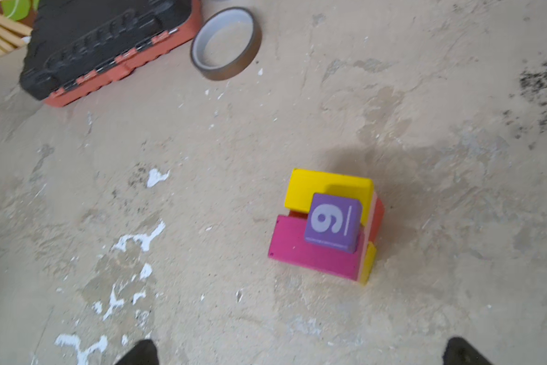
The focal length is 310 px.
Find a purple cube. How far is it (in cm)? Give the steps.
Position in the image: (335, 214)
Edge pixels: (307, 217), (360, 227)
Apparent span = sqrt((360 - 307)**2 + (227 - 217)**2) = 54 px
Actual span ~ 3.2 cm
Distance = focal length * actual span / apparent span = 310 * 3.2 / 54 = 18.4 cm
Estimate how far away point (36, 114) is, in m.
0.497
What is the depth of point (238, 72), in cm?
36.7
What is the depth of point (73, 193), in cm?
39.9
